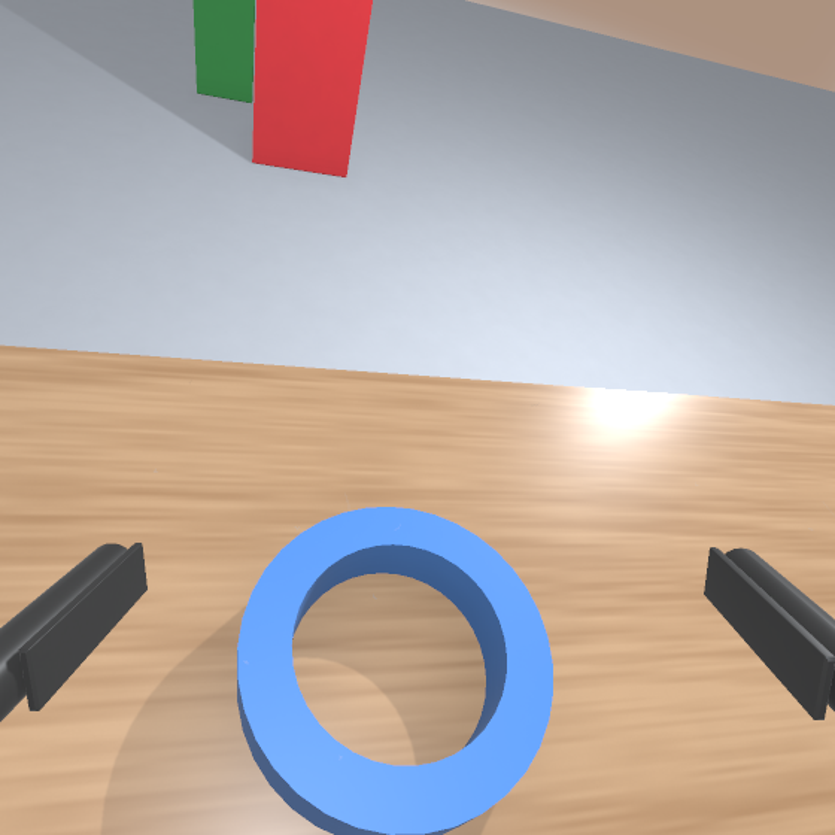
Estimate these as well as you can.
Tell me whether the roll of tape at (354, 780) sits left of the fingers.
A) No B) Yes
B
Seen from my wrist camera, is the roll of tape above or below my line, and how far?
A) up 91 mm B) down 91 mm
B
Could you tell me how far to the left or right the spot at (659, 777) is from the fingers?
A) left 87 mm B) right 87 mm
B
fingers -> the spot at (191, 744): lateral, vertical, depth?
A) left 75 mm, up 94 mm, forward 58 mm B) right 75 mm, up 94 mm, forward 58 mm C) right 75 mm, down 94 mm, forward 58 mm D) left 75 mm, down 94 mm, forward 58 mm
D
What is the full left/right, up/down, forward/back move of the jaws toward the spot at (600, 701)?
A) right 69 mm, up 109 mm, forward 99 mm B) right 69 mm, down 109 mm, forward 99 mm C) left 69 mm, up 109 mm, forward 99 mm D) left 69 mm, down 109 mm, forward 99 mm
B
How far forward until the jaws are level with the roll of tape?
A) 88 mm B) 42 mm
B
